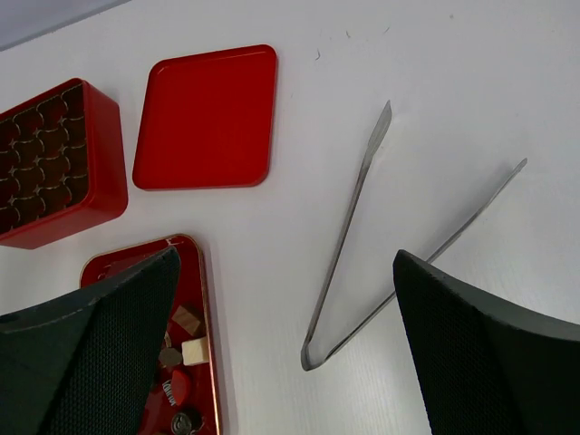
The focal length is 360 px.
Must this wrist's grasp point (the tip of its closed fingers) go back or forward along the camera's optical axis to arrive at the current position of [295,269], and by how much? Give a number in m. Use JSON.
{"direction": "forward", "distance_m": 0.222}

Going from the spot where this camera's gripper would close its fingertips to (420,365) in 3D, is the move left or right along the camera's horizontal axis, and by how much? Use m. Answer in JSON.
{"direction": "right", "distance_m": 0.047}

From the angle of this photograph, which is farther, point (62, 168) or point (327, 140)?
point (62, 168)

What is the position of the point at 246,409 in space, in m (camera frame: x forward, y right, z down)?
(0.351, -0.044, 0.192)

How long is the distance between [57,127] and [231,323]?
0.363 meters

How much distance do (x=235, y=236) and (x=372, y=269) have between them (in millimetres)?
155

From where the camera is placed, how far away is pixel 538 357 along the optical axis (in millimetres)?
63

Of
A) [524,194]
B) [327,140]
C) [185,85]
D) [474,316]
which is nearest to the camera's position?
[474,316]

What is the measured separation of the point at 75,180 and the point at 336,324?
0.358 meters

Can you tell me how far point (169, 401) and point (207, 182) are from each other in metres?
0.243

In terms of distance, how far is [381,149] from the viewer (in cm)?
37.6

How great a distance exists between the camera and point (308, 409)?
1.099 feet

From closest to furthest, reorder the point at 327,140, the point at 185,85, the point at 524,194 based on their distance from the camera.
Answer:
the point at 524,194 → the point at 327,140 → the point at 185,85

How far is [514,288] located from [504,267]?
0.76 inches

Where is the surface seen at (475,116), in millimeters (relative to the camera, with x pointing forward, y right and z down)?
(356, 186, -102)

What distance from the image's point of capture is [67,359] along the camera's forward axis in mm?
76

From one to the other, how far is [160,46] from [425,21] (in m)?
0.360

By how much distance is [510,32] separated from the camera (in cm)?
36.7

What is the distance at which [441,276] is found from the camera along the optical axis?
11.3 centimetres

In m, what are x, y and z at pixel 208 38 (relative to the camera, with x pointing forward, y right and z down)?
(0.486, -0.114, -0.246)

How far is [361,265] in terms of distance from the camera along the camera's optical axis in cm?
35.3

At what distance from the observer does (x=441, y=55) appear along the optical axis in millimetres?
382

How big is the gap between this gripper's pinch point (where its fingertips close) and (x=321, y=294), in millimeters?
217

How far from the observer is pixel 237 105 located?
1.443 feet

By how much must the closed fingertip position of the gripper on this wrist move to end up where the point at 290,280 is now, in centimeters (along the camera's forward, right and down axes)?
(22.1, 0.2, 4.8)

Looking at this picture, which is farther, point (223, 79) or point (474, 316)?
point (223, 79)

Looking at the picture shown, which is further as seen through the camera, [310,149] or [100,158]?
[100,158]
